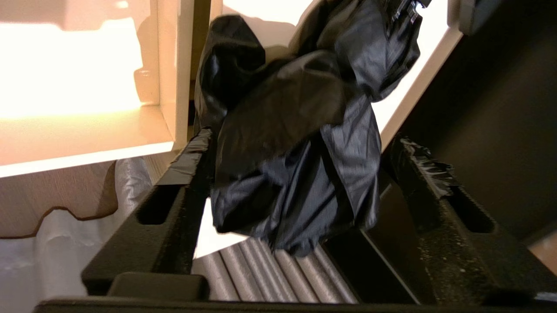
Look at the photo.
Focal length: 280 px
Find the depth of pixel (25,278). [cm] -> Its depth is about 67.5 centimeters.
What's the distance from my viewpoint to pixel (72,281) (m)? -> Its depth is about 0.698 meters.
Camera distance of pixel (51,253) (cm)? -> Pixel (51,253) sits about 70.6 centimeters away.
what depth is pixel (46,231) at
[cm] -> That's 72.5 centimeters.
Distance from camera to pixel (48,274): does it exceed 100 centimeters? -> no
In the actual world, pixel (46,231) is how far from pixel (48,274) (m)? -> About 0.110 meters apart.
